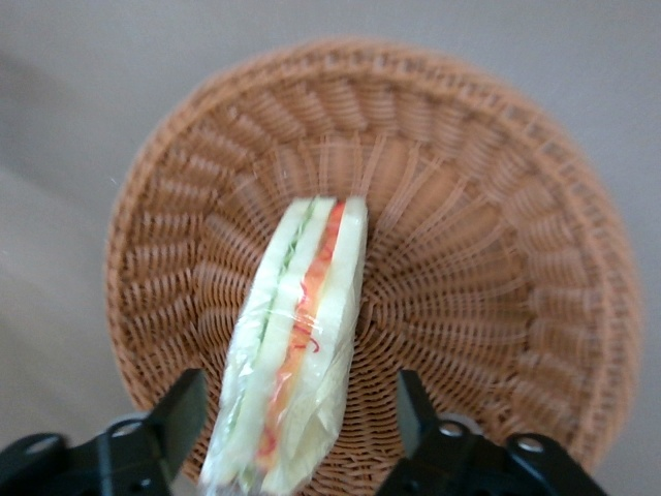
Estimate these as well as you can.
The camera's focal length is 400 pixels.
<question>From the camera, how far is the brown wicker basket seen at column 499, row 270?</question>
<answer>approximately 23.1 cm</answer>
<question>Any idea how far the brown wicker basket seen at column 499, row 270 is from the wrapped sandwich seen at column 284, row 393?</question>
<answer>approximately 14.1 cm</answer>
